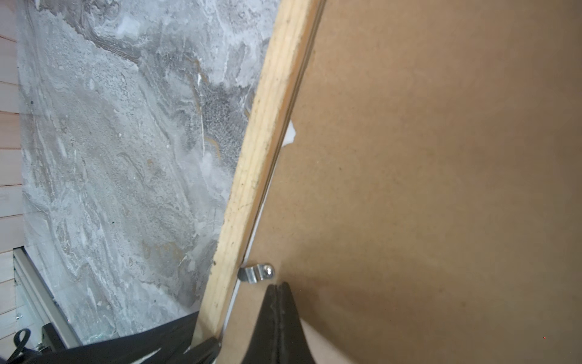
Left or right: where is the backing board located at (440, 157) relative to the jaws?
right
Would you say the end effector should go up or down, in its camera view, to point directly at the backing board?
up
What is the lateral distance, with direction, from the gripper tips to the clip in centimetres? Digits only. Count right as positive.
-0.9
